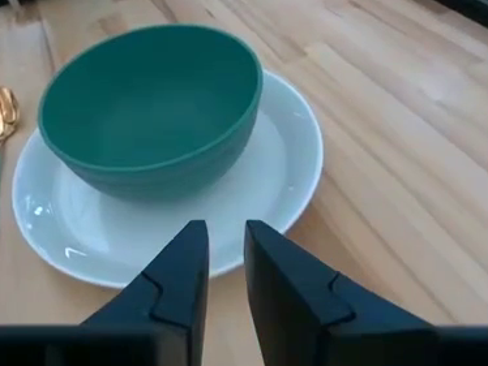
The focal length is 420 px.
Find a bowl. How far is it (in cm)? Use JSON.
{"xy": [149, 108], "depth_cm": 34.9}
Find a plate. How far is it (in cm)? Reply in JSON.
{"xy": [97, 233], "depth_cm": 29.5}
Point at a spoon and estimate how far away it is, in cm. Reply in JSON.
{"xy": [1, 103], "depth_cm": 39.8}
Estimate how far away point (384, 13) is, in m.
0.436
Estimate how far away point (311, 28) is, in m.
0.438
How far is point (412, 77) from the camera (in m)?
0.363
